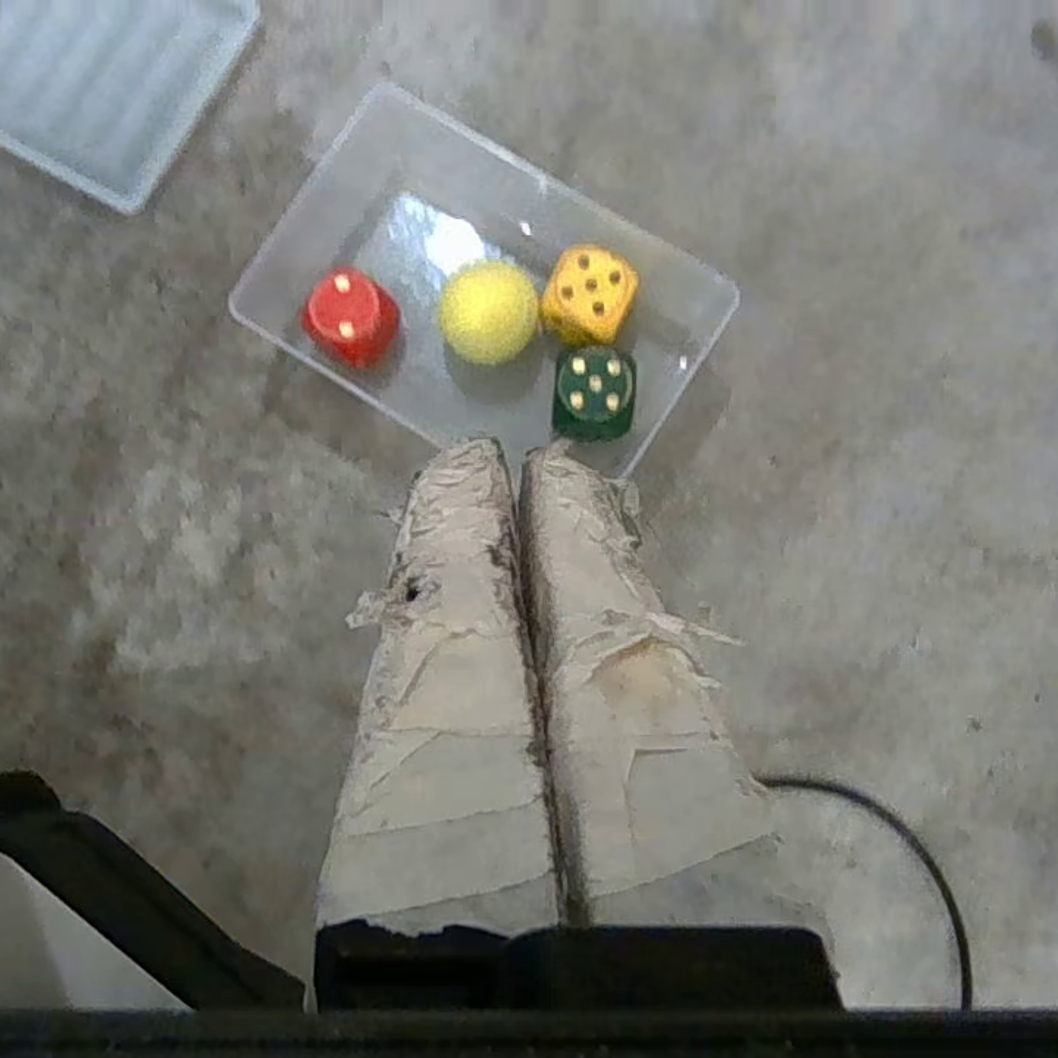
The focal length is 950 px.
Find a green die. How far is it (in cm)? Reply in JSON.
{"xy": [594, 387], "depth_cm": 58.3}
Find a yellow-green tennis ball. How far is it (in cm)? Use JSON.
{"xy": [490, 299], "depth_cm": 59.2}
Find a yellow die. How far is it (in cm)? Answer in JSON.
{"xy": [587, 299], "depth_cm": 59.2}
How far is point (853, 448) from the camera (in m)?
0.618
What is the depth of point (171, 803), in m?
0.632
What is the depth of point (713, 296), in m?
0.573
